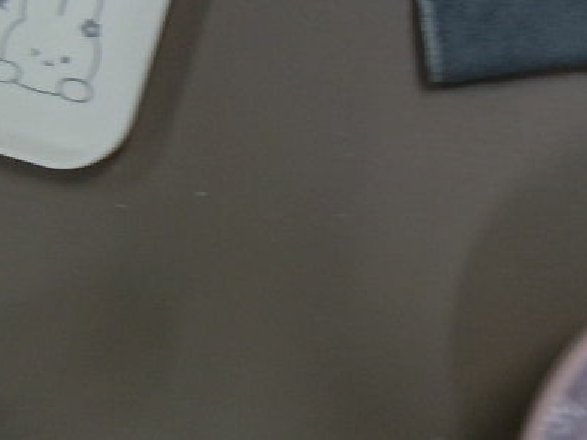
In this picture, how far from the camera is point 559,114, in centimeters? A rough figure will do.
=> approximately 34 centimeters
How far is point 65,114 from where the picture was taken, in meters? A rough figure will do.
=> approximately 0.37 meters
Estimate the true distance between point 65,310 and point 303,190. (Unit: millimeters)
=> approximately 138 millimeters
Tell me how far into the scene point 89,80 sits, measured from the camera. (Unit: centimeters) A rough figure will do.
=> approximately 37 centimeters
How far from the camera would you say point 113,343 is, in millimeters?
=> approximately 369 millimeters
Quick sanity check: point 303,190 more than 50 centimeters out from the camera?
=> no
